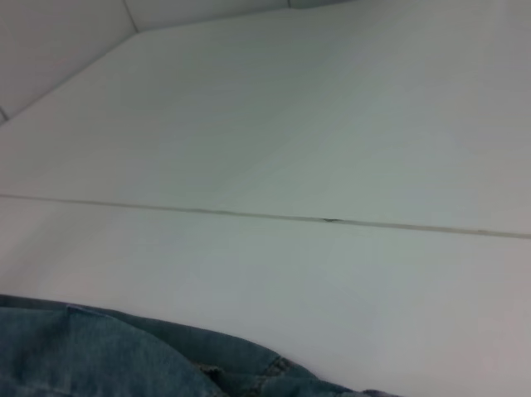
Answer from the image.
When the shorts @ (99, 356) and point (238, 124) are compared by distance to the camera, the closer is the shorts @ (99, 356).
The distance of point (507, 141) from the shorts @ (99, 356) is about 38 cm.
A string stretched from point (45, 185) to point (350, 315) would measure 47 cm.
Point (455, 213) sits 39 cm from the camera.
